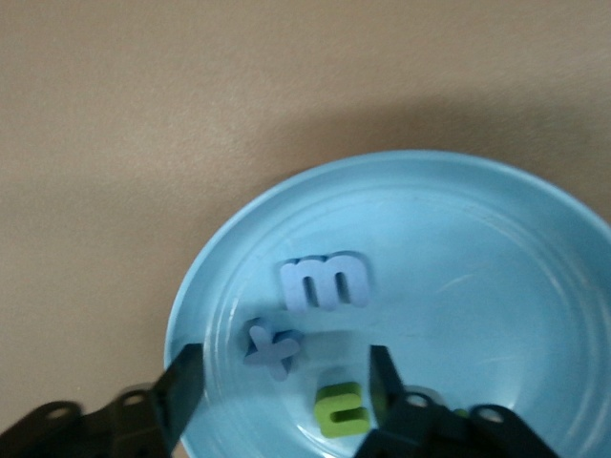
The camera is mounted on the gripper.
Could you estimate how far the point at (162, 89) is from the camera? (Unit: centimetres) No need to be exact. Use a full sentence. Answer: The distance from the camera to the point at (162, 89) is 16 cm.
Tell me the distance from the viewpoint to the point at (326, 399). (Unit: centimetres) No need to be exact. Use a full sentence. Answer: The point at (326, 399) has a depth from the camera of 17 cm.
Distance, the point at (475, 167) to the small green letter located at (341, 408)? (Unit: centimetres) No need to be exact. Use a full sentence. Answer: A string stretched from the point at (475, 167) to the small green letter located at (341, 408) would measure 12 cm.
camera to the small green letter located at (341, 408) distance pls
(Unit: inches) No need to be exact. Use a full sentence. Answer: The small green letter located at (341, 408) has a depth from the camera of 7 in.
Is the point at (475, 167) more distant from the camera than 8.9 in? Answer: No.
